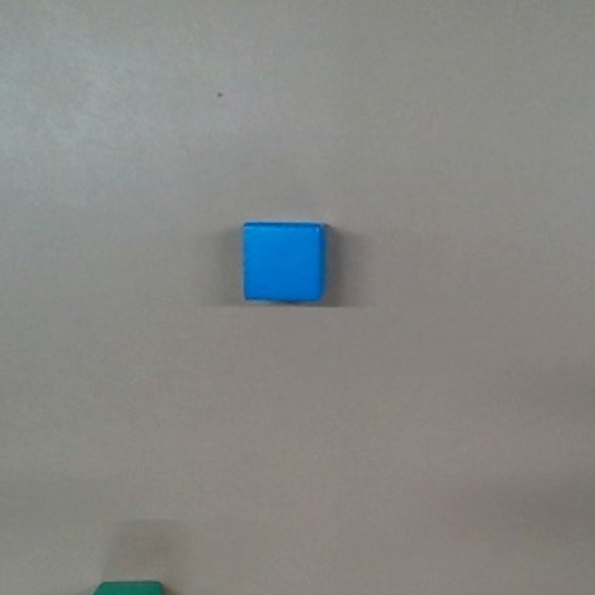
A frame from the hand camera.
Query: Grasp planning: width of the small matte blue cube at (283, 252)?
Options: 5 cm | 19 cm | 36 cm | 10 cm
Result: 5 cm
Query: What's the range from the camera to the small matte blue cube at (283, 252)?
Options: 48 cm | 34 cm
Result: 48 cm
